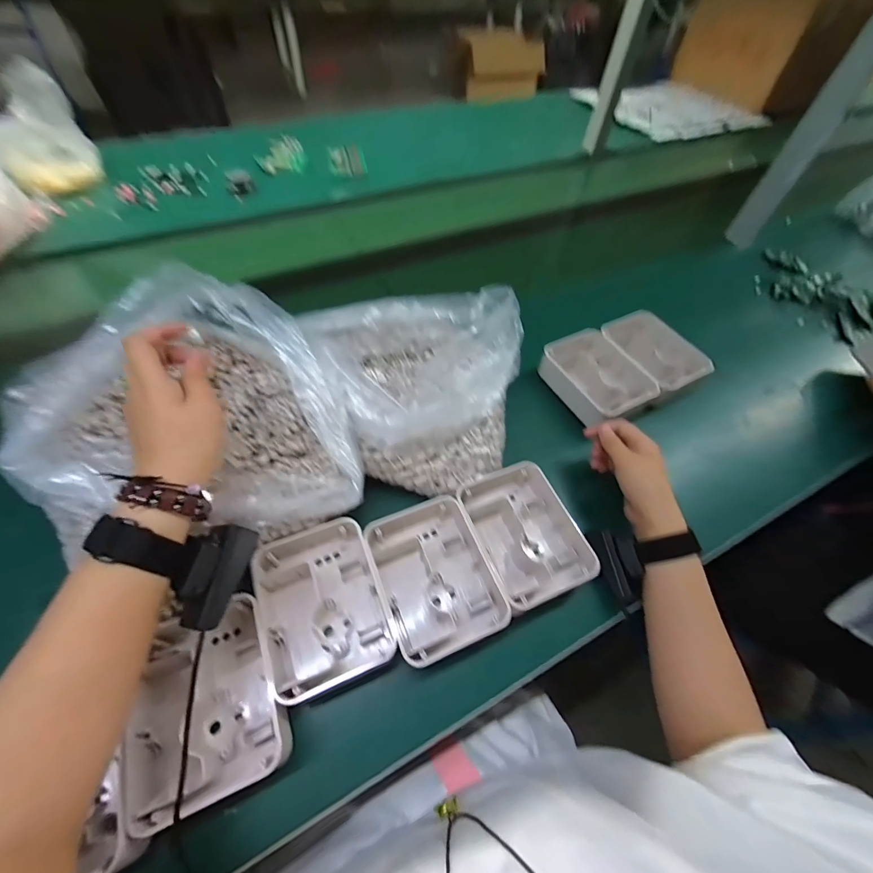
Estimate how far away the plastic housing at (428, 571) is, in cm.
36.7
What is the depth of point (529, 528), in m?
0.38
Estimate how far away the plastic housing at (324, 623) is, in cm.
34.6
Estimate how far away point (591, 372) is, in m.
0.50
